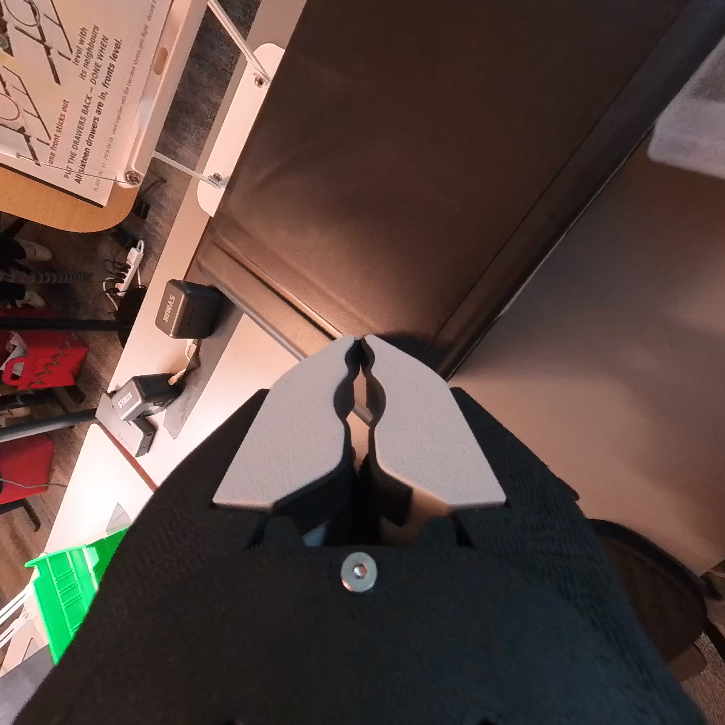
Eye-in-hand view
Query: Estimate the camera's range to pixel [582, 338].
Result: ~29.2 cm
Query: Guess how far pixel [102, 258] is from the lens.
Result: ~165.6 cm
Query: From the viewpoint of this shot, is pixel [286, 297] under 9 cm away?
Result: no
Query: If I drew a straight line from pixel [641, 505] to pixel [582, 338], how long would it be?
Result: ~16.5 cm
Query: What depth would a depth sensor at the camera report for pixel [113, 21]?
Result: ~22.7 cm
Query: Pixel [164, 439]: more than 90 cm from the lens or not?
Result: no
